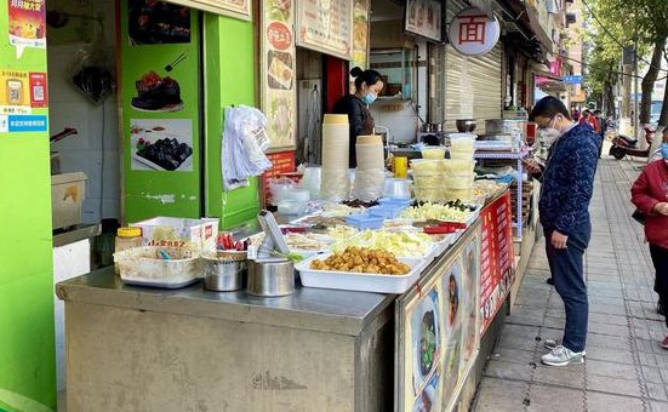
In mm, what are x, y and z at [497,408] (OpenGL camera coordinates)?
(1048, -1300, -4312)

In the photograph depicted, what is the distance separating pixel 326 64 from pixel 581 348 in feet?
13.1

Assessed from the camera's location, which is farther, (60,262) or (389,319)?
(60,262)

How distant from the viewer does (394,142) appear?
10013 mm

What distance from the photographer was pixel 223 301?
7.84 ft

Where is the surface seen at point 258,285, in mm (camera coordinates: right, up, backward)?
(-272, -288, -2461)

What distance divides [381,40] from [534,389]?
6621mm

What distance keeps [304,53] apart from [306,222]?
411 centimetres

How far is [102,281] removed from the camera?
106 inches

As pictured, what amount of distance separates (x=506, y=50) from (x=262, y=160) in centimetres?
1544

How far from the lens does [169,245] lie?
8.99 ft

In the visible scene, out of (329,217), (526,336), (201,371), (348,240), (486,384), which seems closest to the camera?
(201,371)

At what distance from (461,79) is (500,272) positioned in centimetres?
800

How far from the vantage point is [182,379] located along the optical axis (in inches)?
97.0

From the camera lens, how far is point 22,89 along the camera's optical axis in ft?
9.54

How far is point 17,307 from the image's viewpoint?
2.94 metres

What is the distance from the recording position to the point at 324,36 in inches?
251

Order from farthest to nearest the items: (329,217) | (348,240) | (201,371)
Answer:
(329,217) → (348,240) → (201,371)

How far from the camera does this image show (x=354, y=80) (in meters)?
6.88

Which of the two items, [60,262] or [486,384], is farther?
[486,384]

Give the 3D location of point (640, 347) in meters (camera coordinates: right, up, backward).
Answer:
(2.51, -1.16, -5.47)

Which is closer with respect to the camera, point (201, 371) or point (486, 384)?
point (201, 371)

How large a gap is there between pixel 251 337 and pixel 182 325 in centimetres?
28
